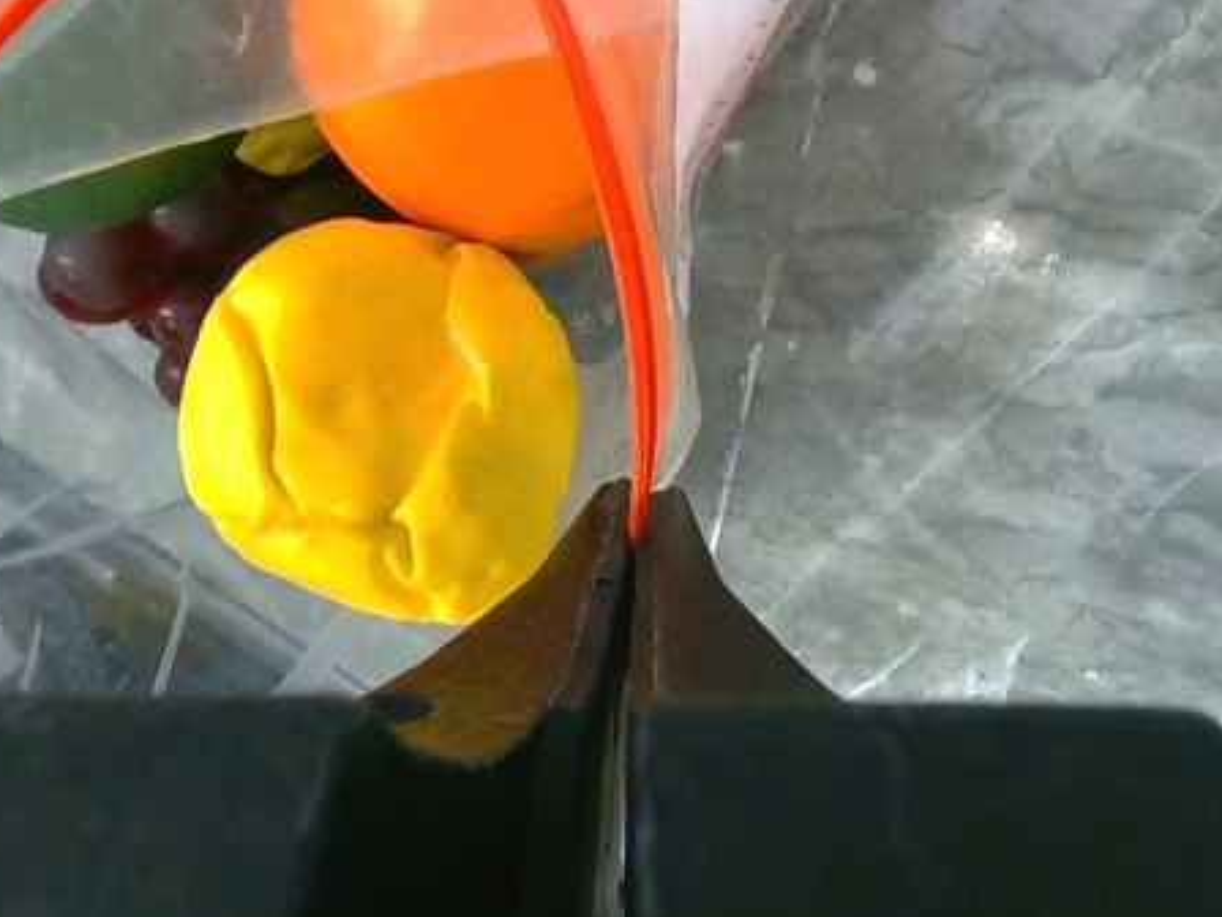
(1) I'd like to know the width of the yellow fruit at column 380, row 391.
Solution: Just about 5.9 cm.
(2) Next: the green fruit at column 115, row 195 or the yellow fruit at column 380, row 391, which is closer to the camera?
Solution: The yellow fruit is nearer the lens.
